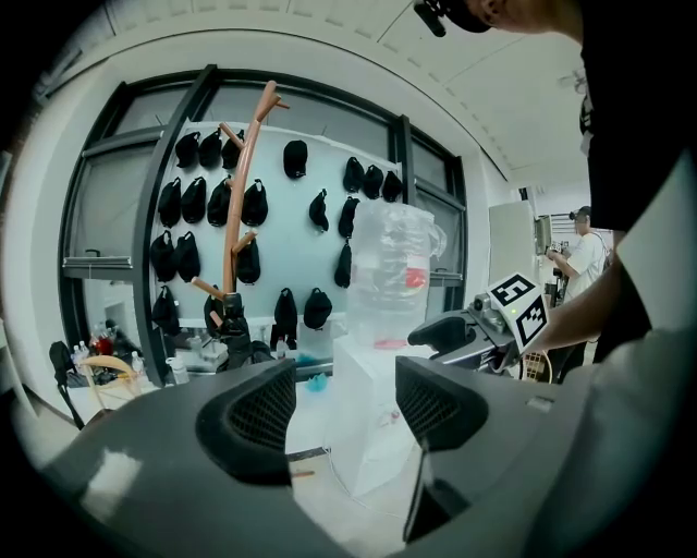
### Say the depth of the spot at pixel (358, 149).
Roughly 1.062m

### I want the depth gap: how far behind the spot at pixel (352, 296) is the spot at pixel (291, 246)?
Roughly 0.388m

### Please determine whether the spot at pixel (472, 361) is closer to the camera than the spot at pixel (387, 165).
Yes

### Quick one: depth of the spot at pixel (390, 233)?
Roughly 0.440m

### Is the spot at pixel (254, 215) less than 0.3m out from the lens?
No

